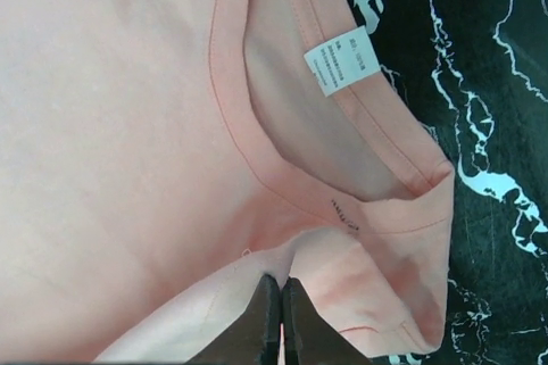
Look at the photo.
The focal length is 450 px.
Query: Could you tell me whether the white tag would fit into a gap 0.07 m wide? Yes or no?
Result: Yes.
